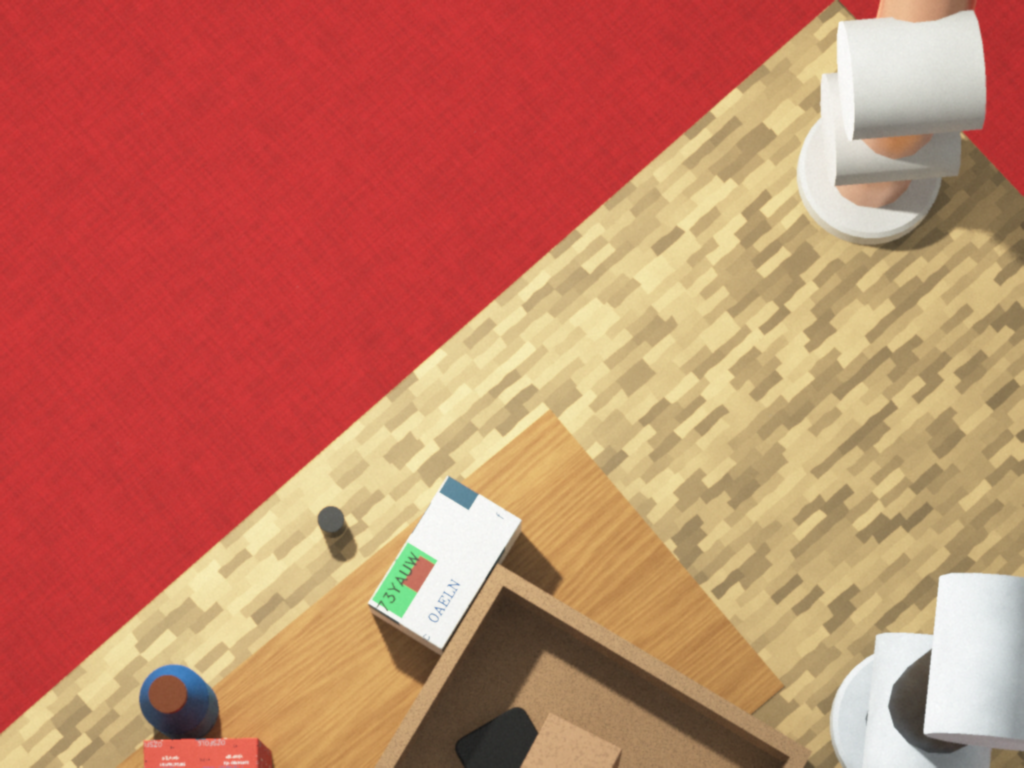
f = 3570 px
### how far apart the box at [445, 565] and the bottle at [178, 702]
Report lengths in meters.
0.26 meters

### Which object, the bottle at [178, 702] or point [989, 54], has more distance to the camera?
point [989, 54]

### Length of the straight line joining the cylinder at [331, 521] and point [966, 601]? Report lengths in meters.
0.76 meters

